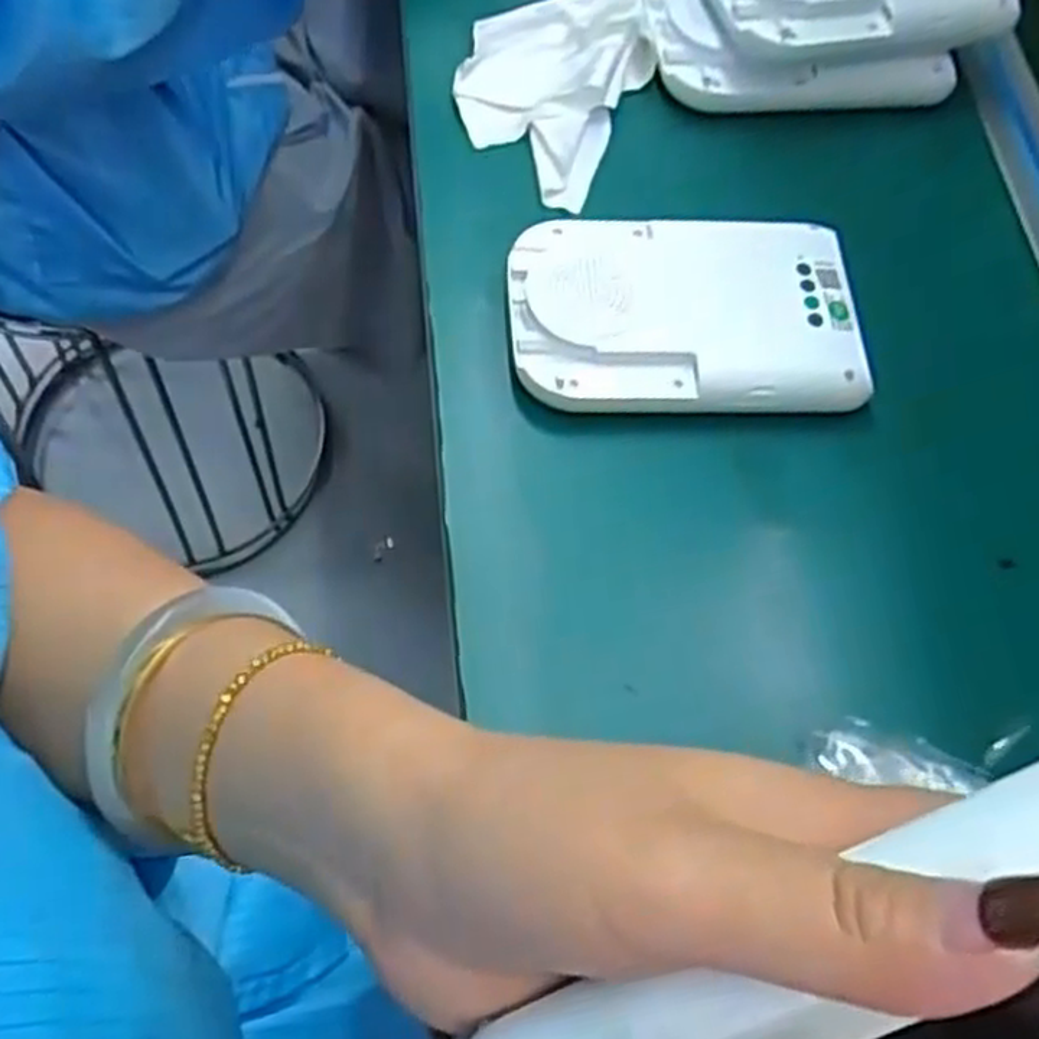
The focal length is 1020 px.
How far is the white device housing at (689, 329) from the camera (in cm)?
44.3
